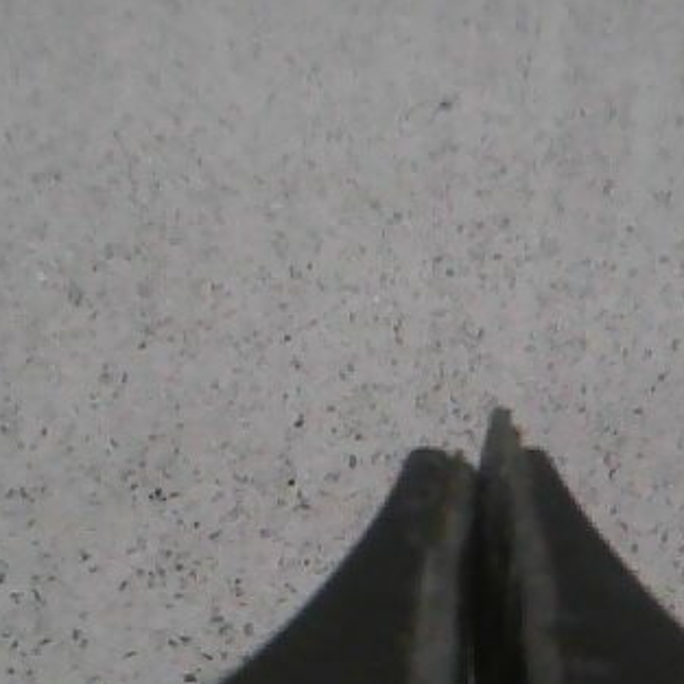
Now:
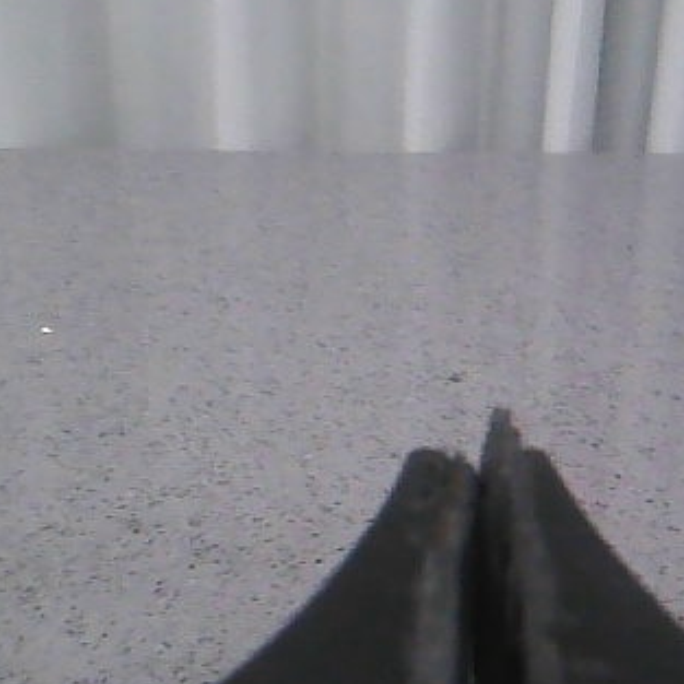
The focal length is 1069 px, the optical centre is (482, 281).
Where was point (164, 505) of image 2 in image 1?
[116, 270]
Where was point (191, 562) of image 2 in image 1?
[148, 341]
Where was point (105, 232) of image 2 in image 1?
out of view
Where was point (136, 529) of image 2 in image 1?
[85, 300]
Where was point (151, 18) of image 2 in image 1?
out of view
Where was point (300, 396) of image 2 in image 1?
[269, 130]
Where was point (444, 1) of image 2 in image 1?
out of view
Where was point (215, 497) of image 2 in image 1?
[173, 259]
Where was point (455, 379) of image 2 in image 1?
[447, 105]
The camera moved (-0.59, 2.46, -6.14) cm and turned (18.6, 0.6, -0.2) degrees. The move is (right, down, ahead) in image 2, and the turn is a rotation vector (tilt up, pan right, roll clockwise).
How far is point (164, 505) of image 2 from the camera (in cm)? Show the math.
In image 1: (116, 270)
Lens distortion: small
With the camera's turn undone = (116, 270) rotated by (-18.6, -0.6, 0.2) degrees = (84, 628)
Parallax in y = 628 - 505 = 123 px
Pixels from centre = 628 - 281 = 347 px
Depth = (focal length × move down - pixels from centre × move ahead) / parallax = (1069 × 2.46 - 347 × (-6.14)) / 123 = (2629.74 - (-2130.58)) / 123 = 4760.32 / 123 = 38.7 cm
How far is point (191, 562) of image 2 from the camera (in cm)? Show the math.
In image 1: (148, 341)
Lens distortion: small
With the camera's turn undone = (148, 341) rotated by (-18.6, -0.6, 0.2) degrees = (109, 708)
Parallax in y = 708 - 562 = 146 px
Pixels from centre = 708 - 281 = 427 px
Depth = (focal length × move down - pixels from centre × move ahead) / parallax = (1069 × 2.46 - 427 × (-6.14)) / 146 = (2629.74 - (-2621.78)) / 146 = 5251.52 / 146 = 36.0 cm
